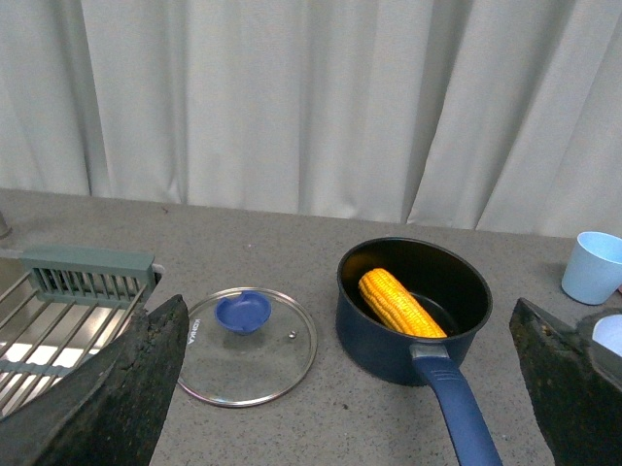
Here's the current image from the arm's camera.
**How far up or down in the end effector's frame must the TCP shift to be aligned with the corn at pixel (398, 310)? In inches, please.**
8.6 in down

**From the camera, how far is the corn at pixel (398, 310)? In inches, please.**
17.1 in

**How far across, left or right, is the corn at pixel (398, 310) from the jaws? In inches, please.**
3.5 in right

